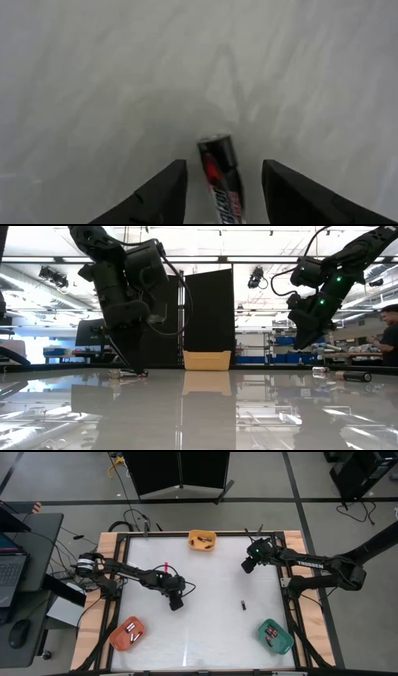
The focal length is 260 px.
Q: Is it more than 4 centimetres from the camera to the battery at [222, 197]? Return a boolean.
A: true
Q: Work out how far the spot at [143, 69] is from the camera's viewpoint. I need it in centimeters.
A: 10.8
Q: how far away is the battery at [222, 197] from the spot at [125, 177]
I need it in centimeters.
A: 4.0
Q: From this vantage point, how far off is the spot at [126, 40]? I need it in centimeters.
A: 10.8
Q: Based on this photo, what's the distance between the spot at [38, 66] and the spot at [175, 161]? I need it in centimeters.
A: 6.6
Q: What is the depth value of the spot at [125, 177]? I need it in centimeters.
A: 10.6
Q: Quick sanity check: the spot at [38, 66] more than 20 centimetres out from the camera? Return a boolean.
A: false
